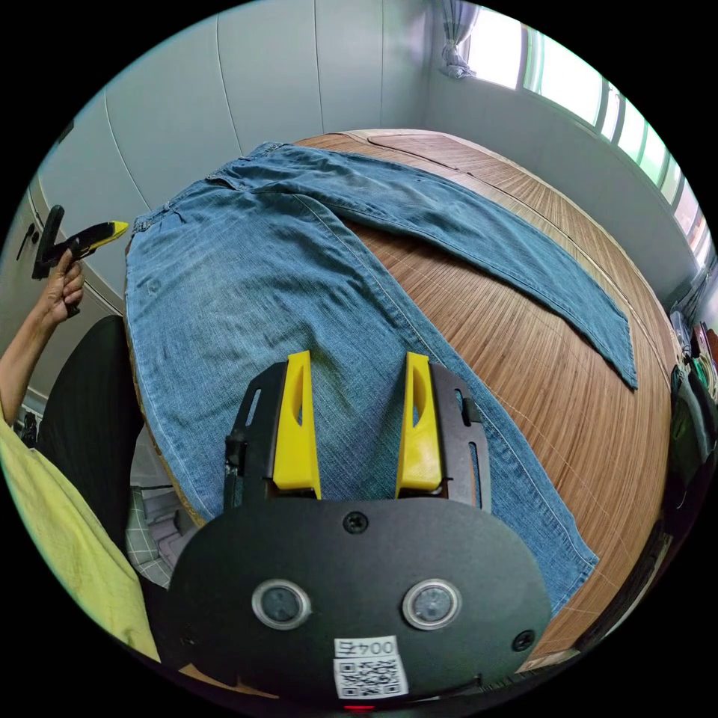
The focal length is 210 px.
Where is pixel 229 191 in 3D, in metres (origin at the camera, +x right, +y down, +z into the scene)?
(-0.268, -0.360, 0.305)

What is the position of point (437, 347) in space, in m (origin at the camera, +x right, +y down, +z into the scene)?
(0.070, -0.013, 0.174)

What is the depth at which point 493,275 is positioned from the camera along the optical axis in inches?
8.52

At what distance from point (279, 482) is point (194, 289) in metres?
0.271

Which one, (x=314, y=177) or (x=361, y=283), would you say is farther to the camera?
(x=314, y=177)

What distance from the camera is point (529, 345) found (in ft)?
0.598

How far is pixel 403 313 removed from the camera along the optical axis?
0.617 feet

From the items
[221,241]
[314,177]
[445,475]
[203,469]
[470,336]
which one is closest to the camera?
[445,475]

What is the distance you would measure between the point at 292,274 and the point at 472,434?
0.717ft

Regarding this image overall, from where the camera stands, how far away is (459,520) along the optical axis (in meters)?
0.043

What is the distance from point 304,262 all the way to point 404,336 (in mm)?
141

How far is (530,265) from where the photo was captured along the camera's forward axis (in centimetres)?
22.6

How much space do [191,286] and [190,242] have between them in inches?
5.16

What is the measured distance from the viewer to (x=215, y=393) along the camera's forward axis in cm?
16.0

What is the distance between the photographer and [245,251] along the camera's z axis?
0.234m

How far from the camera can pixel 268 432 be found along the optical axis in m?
0.074

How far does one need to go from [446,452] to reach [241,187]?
1.825ft

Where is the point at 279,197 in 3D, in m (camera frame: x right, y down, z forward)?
(-0.122, -0.263, 0.259)

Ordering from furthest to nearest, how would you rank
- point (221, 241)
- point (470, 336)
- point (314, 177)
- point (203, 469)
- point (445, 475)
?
point (314, 177) > point (221, 241) > point (470, 336) > point (203, 469) > point (445, 475)

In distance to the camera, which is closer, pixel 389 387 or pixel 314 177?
pixel 389 387

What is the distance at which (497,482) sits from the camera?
13.1 centimetres

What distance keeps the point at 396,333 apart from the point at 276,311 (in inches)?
4.56
